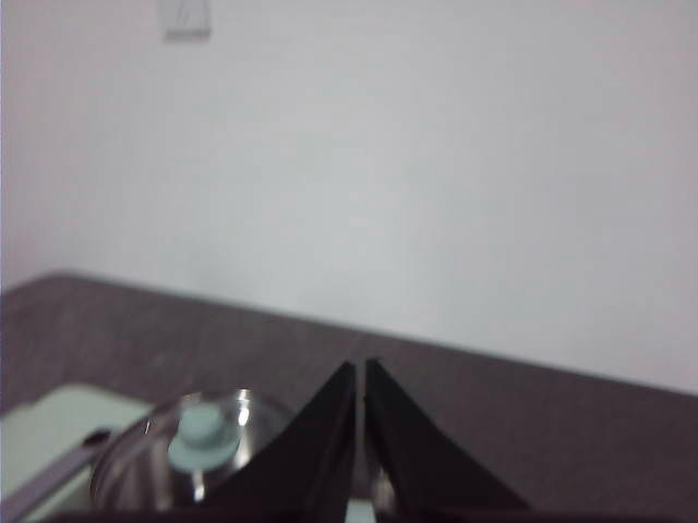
- Tell me how the hand must move, in its own frame, to be at the lid at pixel (x=195, y=452).
- Left 11.3 centimetres, down 17.7 centimetres, forward 16.8 centimetres.
